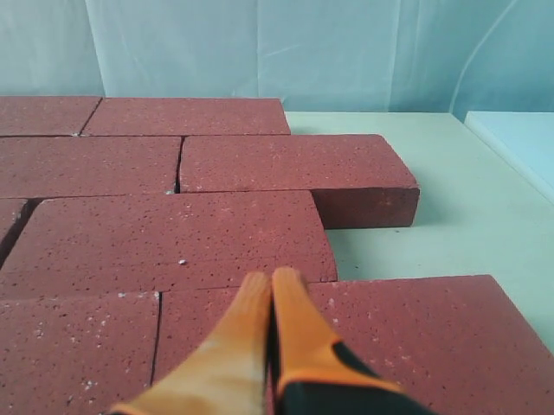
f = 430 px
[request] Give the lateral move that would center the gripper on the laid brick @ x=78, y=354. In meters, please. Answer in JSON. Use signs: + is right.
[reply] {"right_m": -0.108}
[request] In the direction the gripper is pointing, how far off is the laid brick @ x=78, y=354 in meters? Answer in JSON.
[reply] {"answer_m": 0.091}
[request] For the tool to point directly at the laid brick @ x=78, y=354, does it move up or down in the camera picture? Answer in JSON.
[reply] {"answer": "down"}
